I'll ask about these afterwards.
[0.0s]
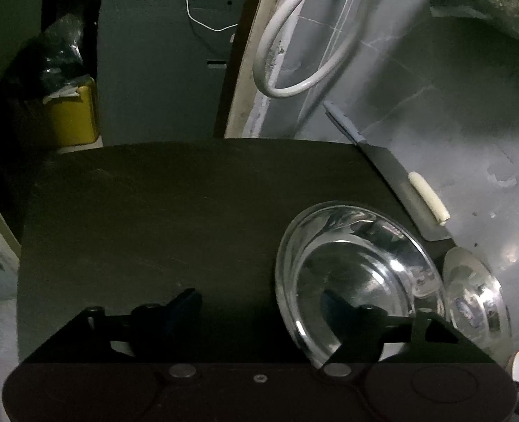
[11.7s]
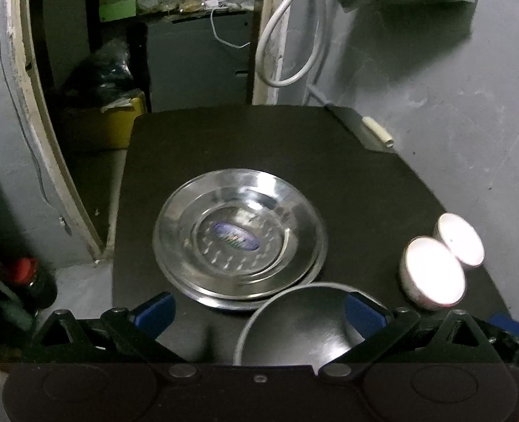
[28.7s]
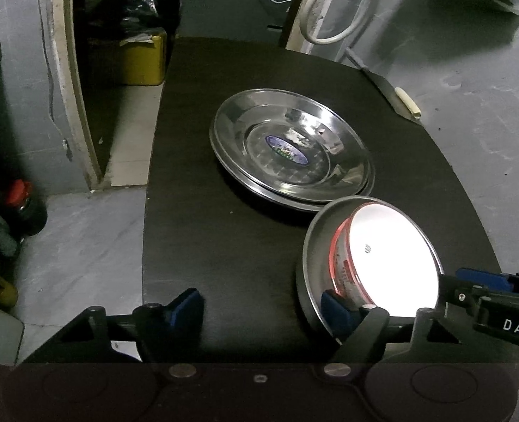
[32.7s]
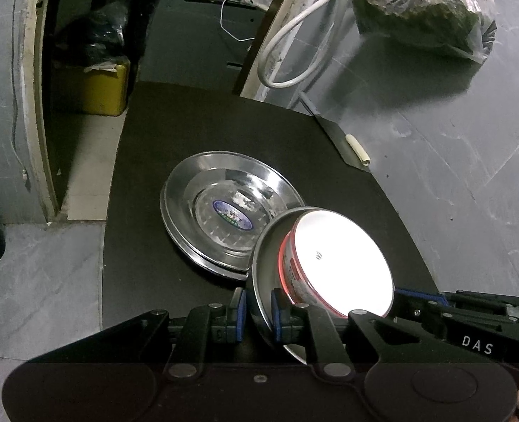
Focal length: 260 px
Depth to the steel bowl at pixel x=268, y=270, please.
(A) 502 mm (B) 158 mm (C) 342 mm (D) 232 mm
(B) 158 mm
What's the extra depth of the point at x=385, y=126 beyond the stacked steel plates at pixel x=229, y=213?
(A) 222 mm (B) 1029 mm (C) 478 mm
(A) 222 mm
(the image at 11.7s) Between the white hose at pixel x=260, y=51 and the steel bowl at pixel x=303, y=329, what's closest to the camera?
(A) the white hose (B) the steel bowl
(B) the steel bowl
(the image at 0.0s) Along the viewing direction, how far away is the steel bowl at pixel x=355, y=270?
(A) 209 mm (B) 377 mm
(A) 209 mm
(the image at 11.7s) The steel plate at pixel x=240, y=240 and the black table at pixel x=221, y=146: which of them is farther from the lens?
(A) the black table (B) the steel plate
(A) the black table
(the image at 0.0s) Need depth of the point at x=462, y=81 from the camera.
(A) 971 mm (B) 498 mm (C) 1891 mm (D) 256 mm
(D) 256 mm
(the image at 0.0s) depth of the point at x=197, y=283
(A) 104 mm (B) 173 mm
(B) 173 mm
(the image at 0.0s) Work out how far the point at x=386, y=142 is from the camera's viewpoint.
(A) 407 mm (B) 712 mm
(A) 407 mm
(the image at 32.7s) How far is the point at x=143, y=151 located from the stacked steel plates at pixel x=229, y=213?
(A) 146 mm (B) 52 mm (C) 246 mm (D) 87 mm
(A) 146 mm
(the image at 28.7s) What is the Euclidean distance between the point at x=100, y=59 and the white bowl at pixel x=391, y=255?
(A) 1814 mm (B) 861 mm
(A) 1814 mm
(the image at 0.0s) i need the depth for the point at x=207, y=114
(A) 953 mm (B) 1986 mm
(A) 953 mm
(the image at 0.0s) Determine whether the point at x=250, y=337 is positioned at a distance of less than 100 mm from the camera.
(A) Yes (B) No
(B) No
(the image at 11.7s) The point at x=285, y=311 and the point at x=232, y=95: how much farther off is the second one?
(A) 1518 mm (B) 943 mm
(B) 943 mm
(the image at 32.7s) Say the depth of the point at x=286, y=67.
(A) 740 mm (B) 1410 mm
(A) 740 mm
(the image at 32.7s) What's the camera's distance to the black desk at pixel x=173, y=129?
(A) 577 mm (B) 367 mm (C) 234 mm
(B) 367 mm
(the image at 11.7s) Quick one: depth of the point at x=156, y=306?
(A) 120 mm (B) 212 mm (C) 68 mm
(A) 120 mm
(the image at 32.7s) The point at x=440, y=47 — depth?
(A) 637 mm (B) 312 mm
(B) 312 mm
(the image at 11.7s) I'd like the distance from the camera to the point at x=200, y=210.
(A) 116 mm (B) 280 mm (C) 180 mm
(B) 280 mm
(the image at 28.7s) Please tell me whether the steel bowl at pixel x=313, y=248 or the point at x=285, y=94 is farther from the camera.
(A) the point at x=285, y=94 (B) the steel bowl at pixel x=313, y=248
(A) the point at x=285, y=94
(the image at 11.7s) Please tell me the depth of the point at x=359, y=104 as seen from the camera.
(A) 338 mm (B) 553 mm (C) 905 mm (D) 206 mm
(B) 553 mm
